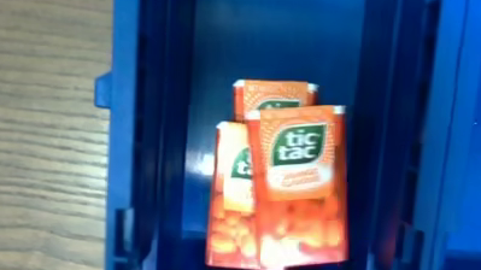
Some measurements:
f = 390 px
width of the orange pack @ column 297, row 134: 3.8 cm
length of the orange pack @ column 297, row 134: 6.5 cm
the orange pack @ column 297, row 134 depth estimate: 16.1 cm
